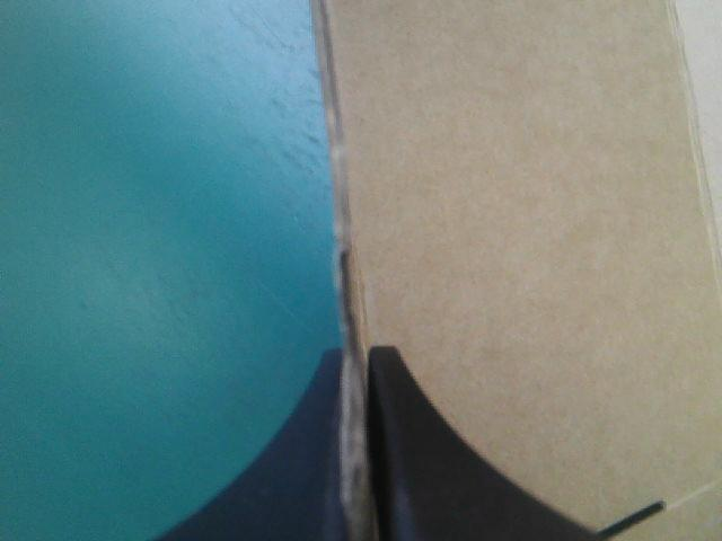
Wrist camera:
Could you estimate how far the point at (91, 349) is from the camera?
About 32.9 cm
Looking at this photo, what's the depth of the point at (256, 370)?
About 30.3 cm
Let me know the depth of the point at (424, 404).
About 9.1 cm
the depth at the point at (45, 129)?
About 35.0 cm
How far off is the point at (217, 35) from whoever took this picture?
About 32.4 cm
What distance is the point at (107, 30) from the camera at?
About 34.4 cm
